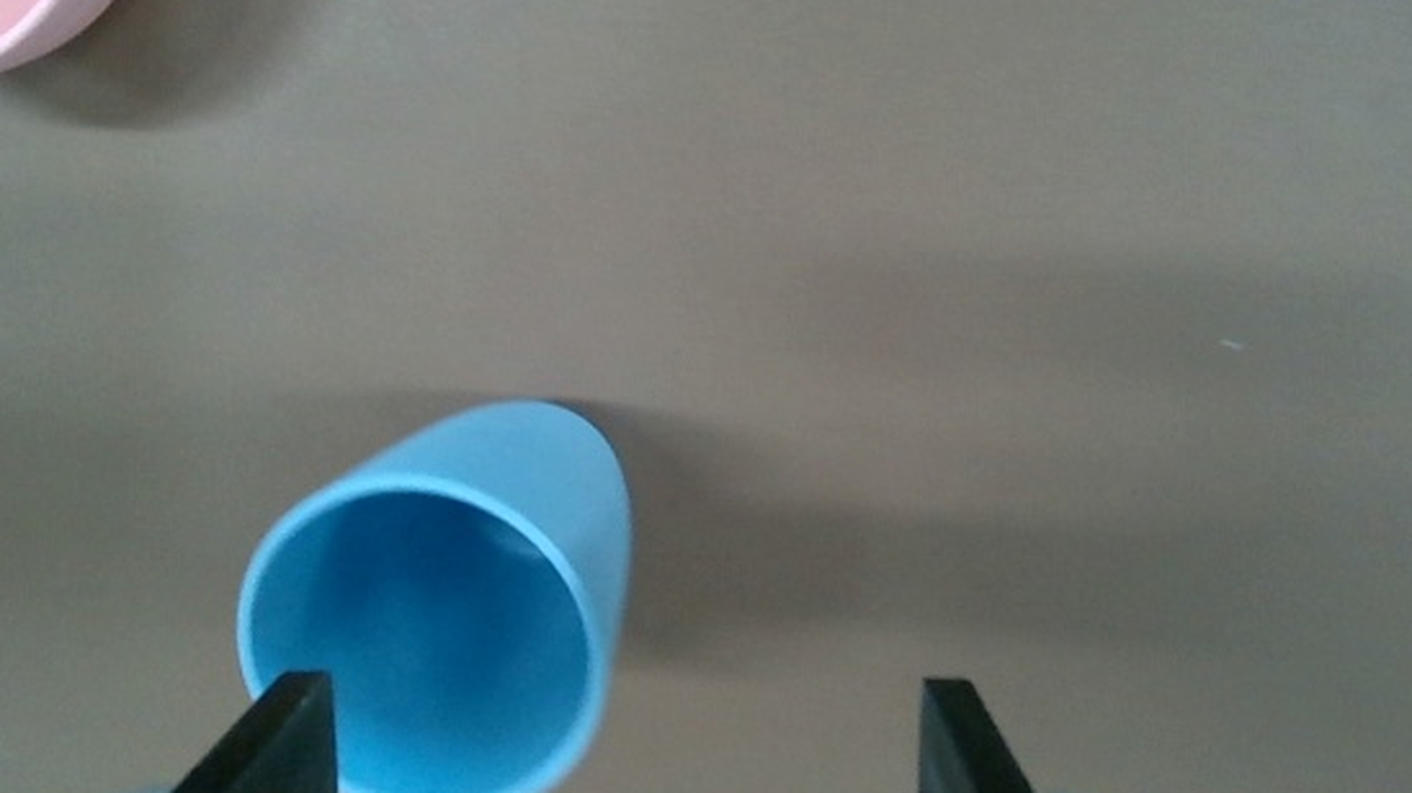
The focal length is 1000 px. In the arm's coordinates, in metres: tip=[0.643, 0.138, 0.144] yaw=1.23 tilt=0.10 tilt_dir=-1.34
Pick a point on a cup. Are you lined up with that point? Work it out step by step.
Cup: at (447, 578)
Where the gripper would land: (703, 453)
Gap right in the picture ≈ -0.072 m
Gap up in the picture ≈ -0.030 m
Picture right, in the arm's axes = (cos(yaw), sin(yaw)) = (cos(1.23), sin(1.23)) = (0.334, 0.942)
Picture up, in the arm's axes = (-sin(yaw), cos(yaw)) = (-0.942, 0.334)
Move = gap right × picture right + gap up × picture up = -0.072 × (0.334, 0.942) + (-0.030) × (-0.942, 0.334) = (0.004, -0.078) m
Goal = tip + move = (0.643, 0.138) + (0.004, -0.078) = (0.647, 0.060) m
Length of the move = √(0.004² + (-0.078)²) = 0.078 m
Lined up (within 0.02 m)? 0.078 ≥ 0.02, so no
